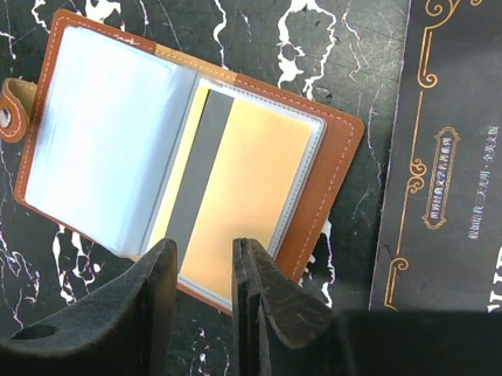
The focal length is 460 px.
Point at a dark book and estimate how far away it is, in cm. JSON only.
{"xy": [490, 224], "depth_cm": 17.1}
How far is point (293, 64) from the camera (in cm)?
19.3
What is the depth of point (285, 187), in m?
0.19
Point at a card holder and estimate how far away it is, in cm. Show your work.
Pixel: (153, 143)
Endpoints: (1, 95), (320, 226)
Apparent size = √((320 - 1)² + (226 - 95)²) = 345 px
Actual size ≈ 15.6 cm
Distance = focal length × actual size / apparent size = 460 × 15.6 / 345 = 20.8 cm
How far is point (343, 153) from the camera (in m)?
0.18
